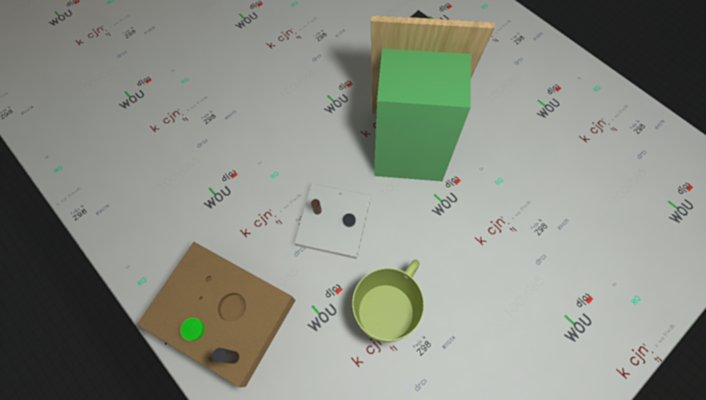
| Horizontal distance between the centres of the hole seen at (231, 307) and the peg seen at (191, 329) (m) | 0.05 |
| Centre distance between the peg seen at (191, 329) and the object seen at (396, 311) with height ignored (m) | 0.24 |
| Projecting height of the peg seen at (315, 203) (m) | 0.03 |
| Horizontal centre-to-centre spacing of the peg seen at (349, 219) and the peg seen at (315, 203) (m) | 0.05 |
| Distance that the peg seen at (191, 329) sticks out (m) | 0.01 |
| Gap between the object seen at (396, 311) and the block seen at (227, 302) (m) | 0.08 |
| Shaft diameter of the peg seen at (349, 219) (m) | 0.02 |
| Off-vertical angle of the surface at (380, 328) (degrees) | 90 |
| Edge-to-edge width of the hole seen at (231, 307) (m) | 0.04 |
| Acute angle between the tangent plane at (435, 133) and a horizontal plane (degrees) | 90 |
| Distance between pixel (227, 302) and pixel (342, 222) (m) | 0.18 |
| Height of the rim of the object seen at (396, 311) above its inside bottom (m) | 0.07 |
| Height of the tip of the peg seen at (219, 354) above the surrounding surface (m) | 0.06 |
